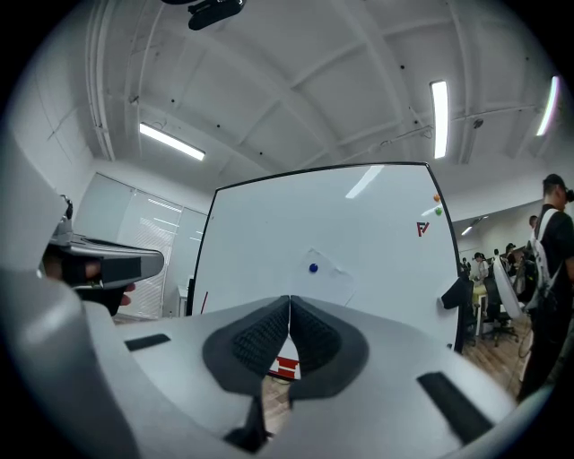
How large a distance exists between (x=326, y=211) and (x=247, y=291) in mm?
466

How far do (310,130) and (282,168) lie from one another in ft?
4.58

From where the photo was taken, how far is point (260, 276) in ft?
1.74

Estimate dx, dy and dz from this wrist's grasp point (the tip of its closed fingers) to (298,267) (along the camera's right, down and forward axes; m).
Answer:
(0.044, 0.092, 0.389)

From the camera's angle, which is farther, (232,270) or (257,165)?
(257,165)

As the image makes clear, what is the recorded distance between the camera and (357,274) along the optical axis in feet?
1.37

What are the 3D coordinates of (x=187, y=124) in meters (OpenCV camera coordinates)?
(-2.041, -2.136, 1.964)

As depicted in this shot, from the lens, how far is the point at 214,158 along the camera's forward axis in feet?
9.53

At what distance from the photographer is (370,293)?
1.251ft

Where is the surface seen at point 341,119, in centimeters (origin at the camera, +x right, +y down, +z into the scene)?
(101.3, -209.1, 207.8)

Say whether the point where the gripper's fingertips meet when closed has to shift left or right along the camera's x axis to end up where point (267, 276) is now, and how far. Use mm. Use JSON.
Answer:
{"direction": "left", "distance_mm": 75}

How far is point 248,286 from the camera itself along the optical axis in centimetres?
53.3

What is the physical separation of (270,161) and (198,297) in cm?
347.3

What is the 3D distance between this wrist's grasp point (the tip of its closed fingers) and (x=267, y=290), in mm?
443

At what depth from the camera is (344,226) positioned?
491 mm

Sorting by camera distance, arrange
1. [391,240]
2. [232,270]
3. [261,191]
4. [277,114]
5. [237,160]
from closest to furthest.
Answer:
[391,240] → [232,270] → [261,191] → [277,114] → [237,160]

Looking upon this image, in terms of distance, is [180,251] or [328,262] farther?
[180,251]

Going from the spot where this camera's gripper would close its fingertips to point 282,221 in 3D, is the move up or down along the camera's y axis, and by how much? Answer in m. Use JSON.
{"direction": "up", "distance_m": 0.084}

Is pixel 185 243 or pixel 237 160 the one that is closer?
pixel 185 243

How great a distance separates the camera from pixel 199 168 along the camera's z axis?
2929mm

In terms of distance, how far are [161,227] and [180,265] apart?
3.160 ft

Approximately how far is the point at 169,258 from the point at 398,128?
550.3 centimetres

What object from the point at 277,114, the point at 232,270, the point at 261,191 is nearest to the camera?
the point at 232,270

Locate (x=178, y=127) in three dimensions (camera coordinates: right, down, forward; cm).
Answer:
(-233.3, -216.5, 201.1)

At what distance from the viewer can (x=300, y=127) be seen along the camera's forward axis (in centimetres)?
236.6

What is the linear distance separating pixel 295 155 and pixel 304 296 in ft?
10.95

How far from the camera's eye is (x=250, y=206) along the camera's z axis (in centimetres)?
67.9
